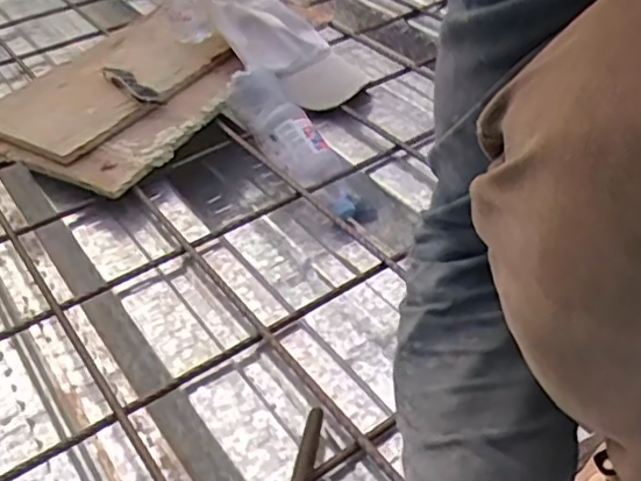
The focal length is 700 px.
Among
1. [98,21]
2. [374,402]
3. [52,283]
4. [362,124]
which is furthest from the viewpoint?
[98,21]

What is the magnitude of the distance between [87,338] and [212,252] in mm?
161

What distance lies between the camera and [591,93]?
15.5 centimetres

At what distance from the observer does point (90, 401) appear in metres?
0.70

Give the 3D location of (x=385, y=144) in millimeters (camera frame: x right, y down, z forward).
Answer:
(86, -126, 919)

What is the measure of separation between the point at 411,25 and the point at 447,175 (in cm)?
92.8

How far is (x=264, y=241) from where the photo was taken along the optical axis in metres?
0.86

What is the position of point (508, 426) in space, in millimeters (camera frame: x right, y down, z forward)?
(89, 88, 330)

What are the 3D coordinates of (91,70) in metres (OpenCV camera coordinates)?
(-0.332, -0.246, 1.012)

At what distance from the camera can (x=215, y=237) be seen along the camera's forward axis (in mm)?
784

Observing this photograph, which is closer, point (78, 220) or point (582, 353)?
point (582, 353)

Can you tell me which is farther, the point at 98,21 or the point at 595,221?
the point at 98,21

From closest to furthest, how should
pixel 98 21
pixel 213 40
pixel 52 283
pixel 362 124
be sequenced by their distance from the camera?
1. pixel 52 283
2. pixel 362 124
3. pixel 213 40
4. pixel 98 21

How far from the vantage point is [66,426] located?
2.202 ft

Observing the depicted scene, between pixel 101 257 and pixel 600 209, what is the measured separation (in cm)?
69.8

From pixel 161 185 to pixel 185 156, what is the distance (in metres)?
0.06

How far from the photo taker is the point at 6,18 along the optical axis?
4.743 ft

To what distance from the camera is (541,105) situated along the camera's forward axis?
6.72 inches

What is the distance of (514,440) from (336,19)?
0.99 meters

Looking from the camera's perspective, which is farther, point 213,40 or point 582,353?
point 213,40

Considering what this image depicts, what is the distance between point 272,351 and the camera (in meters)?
0.65

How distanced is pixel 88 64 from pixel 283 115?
34.4 cm

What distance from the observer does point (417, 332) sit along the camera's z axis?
35.8 centimetres
